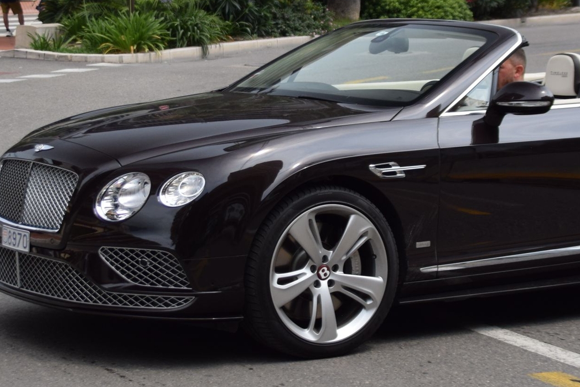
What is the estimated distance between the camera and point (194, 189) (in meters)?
5.46

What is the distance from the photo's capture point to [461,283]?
604 centimetres

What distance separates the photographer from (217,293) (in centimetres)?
550

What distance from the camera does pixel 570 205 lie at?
6284 millimetres

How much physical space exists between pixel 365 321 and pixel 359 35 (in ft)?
5.80

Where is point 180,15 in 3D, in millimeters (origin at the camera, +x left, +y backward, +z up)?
(1792, -22233, 2897)

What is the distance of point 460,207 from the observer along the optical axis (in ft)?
19.6

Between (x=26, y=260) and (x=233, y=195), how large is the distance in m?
1.00

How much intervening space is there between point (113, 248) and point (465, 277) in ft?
5.18

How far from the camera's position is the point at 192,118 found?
6080 millimetres

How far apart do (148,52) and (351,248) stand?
623 inches

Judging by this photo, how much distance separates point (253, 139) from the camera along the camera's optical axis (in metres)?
5.64

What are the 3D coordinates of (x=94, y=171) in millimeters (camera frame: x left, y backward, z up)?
(793, -5576, 91)

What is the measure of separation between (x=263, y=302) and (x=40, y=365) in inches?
38.4

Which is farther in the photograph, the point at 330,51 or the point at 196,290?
the point at 330,51

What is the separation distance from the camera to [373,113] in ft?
19.6

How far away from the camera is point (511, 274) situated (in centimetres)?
617

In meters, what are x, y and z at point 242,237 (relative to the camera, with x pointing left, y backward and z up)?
(0.19, -5.49, -0.17)

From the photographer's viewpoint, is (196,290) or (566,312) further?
(566,312)

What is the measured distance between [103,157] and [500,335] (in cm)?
199

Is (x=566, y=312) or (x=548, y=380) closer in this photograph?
(x=548, y=380)
